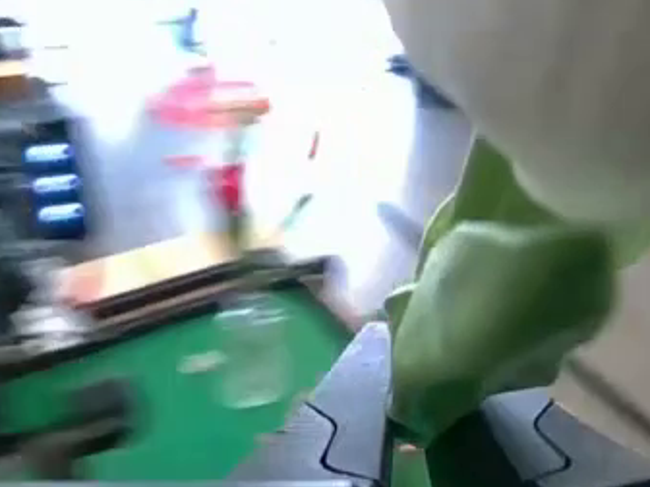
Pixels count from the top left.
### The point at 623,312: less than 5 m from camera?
yes

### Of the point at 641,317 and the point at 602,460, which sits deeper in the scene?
point at 641,317

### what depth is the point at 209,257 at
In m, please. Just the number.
0.93

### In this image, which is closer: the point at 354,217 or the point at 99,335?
point at 99,335

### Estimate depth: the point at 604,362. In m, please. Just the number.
2.01

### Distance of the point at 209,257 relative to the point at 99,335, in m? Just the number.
0.21

